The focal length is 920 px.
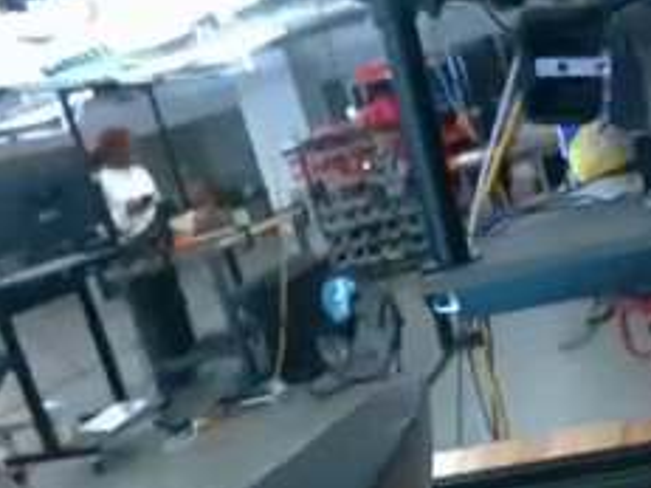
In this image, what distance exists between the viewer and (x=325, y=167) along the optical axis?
153.10 inches

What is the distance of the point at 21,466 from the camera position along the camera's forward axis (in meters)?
4.560

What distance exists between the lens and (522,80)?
464mm

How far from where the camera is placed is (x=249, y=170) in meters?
4.653

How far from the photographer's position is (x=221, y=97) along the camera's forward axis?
15.222ft

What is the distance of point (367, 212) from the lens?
385.7cm

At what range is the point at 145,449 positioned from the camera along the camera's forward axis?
4254 mm

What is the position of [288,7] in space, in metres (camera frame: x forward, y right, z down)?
(4.512, -0.152, -1.137)

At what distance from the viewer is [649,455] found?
71.6 centimetres

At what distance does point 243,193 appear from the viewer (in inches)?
183.84

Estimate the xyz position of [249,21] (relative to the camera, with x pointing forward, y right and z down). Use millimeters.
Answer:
(4566, -340, -1074)

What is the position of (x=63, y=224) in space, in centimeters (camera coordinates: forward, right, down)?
(425.5, -110.6, -8.4)
